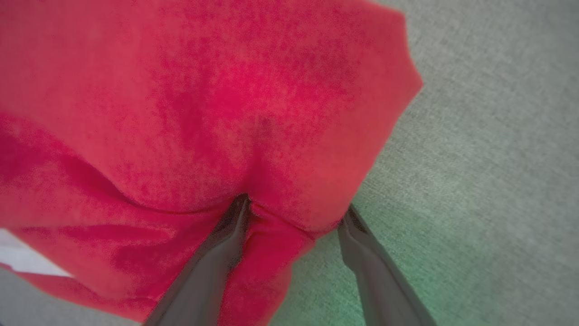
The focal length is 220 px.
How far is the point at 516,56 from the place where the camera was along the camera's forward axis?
91 mm

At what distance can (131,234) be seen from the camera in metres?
0.095

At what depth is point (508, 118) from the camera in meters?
0.089

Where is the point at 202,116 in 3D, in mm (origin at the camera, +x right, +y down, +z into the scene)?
(-36, -26, 93)

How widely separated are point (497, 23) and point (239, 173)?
130 mm

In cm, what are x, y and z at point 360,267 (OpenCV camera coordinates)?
(2.5, 3.1, 7.7)

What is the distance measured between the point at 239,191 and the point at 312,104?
0.047m

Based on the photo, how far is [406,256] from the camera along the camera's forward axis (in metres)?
0.092

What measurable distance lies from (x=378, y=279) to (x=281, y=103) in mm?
72

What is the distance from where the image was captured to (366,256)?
0.074 metres

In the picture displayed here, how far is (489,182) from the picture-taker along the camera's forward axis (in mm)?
89

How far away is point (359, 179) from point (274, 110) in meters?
0.044

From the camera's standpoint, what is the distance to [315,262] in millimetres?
96

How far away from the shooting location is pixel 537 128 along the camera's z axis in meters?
0.089

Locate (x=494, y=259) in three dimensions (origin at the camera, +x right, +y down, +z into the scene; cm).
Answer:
(8.5, 3.3, 8.8)

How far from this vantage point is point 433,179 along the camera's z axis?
0.091 meters

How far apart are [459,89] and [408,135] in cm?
2.9

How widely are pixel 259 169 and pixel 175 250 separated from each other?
0.052 metres
